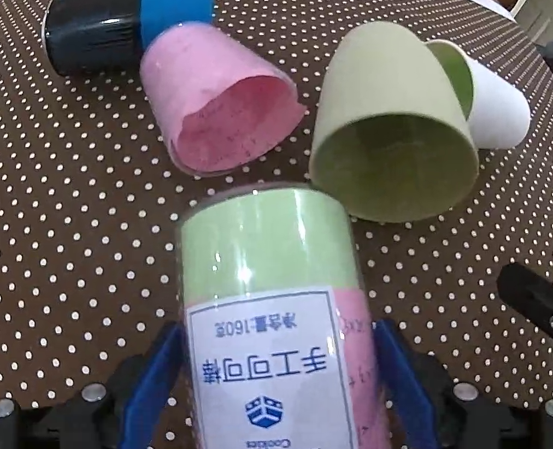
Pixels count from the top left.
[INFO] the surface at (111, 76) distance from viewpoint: 19.4 cm.
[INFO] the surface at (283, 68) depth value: 21.6 cm.
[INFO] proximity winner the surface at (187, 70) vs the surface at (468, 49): The surface at (187, 70).
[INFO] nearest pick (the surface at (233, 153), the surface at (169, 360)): The surface at (169, 360).
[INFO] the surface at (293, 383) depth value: 7.7 cm.
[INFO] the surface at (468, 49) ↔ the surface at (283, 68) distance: 22.8 cm.
